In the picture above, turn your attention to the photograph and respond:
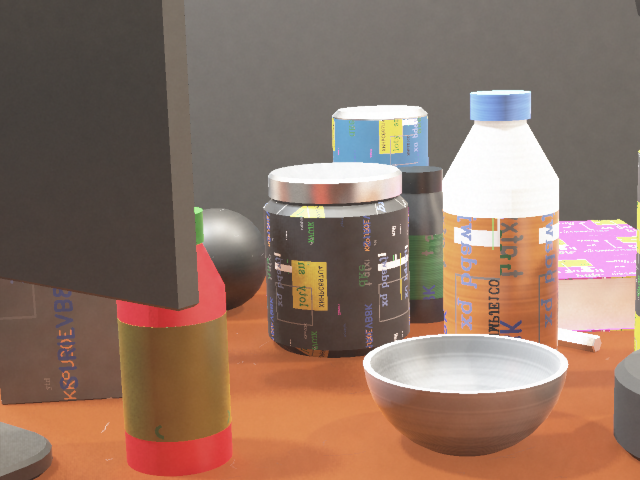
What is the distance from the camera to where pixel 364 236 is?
627mm

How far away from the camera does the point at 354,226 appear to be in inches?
24.59

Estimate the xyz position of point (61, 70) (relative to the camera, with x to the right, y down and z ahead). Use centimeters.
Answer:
(-7.3, -4.8, 32.7)

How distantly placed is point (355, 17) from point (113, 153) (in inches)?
34.21

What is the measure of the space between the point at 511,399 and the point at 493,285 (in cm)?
11.4

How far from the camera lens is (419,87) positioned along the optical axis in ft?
3.88

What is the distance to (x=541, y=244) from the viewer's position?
57.2cm

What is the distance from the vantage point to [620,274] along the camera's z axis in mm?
679

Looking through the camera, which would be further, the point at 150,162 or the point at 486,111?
the point at 486,111

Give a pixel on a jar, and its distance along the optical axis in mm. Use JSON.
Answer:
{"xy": [336, 258], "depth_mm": 627}

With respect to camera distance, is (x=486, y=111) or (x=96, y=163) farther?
(x=486, y=111)

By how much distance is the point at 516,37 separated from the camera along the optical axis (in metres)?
1.19

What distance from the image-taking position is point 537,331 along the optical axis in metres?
0.58

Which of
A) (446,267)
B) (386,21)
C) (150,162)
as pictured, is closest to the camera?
(150,162)

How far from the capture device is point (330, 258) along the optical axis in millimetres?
627

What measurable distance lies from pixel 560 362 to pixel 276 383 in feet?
0.53

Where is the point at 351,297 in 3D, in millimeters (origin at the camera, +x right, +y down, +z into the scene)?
(17, 31, 631)

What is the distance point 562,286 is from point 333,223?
148 millimetres
